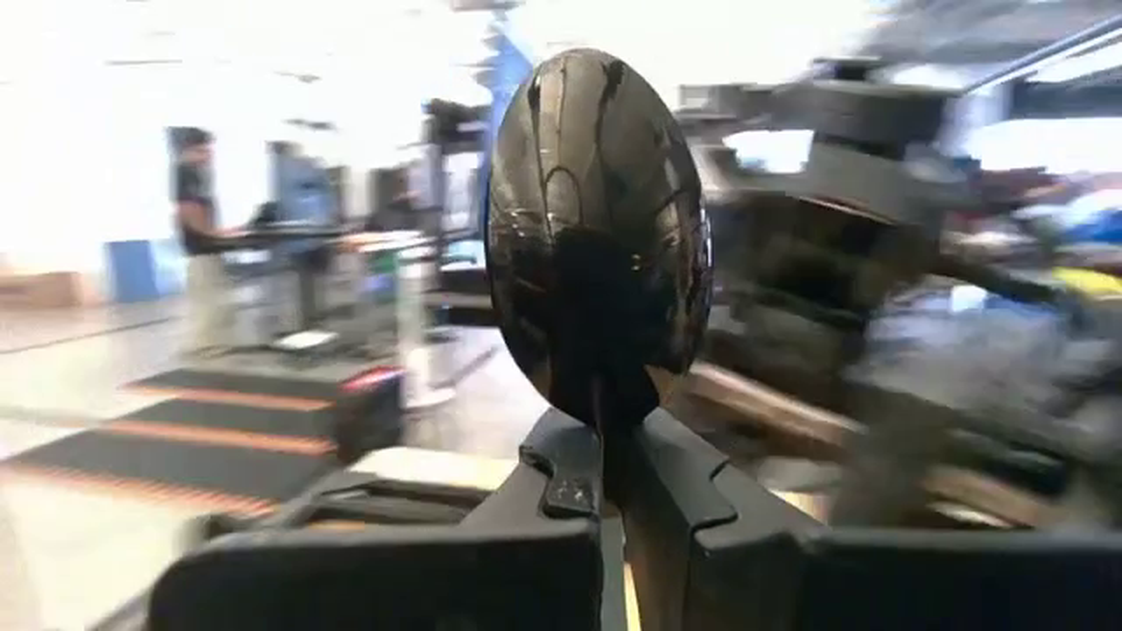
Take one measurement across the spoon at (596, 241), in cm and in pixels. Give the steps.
True size: about 5.2 cm
Edges: (582, 50), (608, 385)
Size in pixels = sqrt((608 - 582)^2 + (385 - 50)^2) = 336 px
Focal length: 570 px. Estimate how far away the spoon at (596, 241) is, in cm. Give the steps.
Distance from the camera = focal length * true size / size in pixels = 570 * 5.2 / 336 = 8.8 cm
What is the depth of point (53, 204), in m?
4.38
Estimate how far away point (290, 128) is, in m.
4.53
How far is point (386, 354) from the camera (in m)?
4.24
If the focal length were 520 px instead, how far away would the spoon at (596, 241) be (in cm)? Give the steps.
Distance from the camera = focal length * true size / size in pixels = 520 * 5.2 / 336 = 8.0 cm
